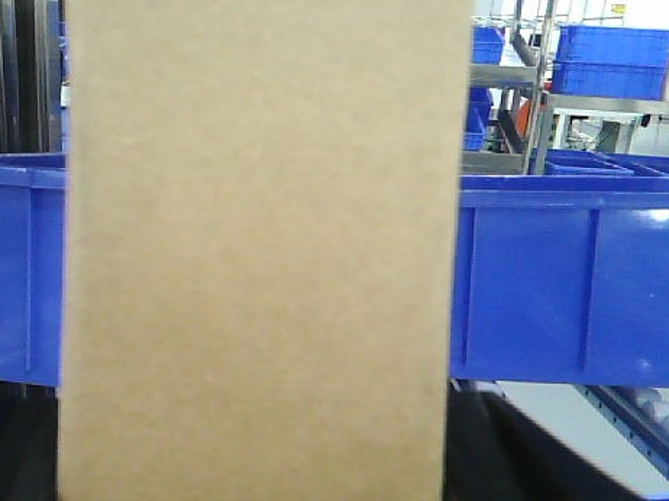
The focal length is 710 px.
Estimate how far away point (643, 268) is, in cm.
57.7
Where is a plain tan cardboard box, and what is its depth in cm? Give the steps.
Location: (259, 284)
Edges: (66, 266), (451, 271)
Size in the image = √((451 − 66)² + (271 − 266)²) = 385 px
Actual size ≈ 4.6 cm
Depth = focal length × actual size / size in the image = 710 × 4.6 / 385 = 8.5 cm
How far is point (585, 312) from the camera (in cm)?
59.0
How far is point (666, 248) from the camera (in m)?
0.57
